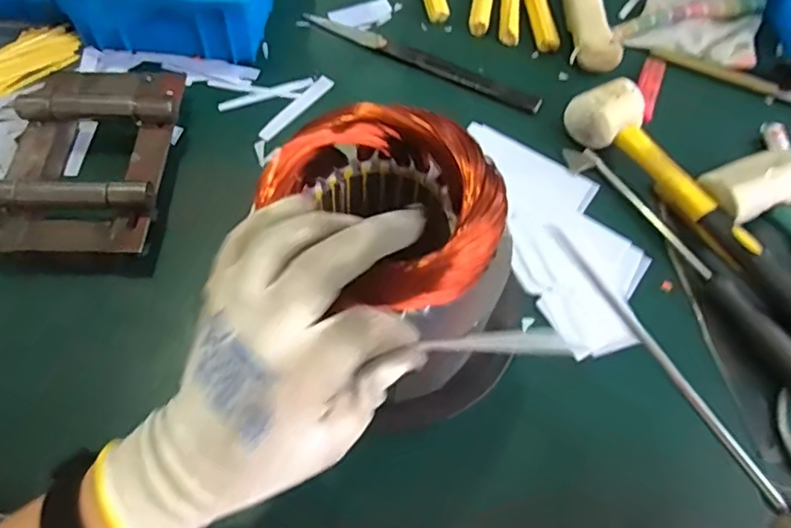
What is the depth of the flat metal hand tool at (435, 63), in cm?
60.4
